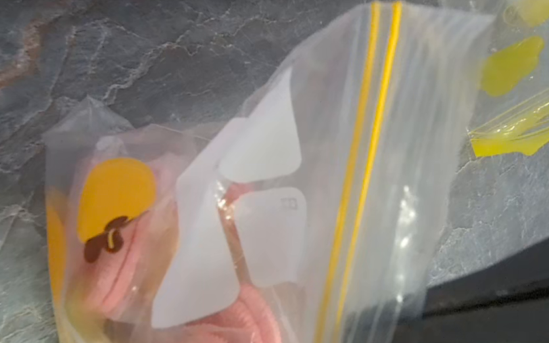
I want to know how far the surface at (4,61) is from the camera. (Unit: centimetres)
Approximately 19.4 centimetres.
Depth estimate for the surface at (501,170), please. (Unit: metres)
Approximately 0.449 metres.
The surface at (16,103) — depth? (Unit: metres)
Approximately 0.196 metres.
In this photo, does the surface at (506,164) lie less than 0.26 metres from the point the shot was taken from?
No.
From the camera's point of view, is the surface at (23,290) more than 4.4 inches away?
Yes.
